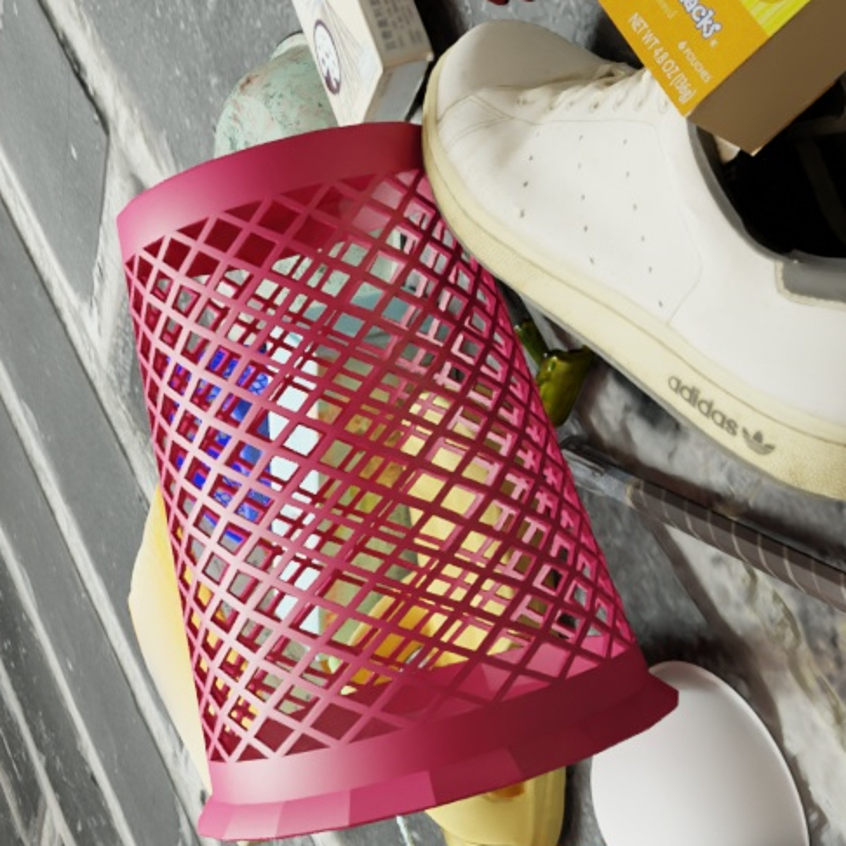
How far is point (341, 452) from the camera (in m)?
0.74
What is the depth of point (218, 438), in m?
0.88
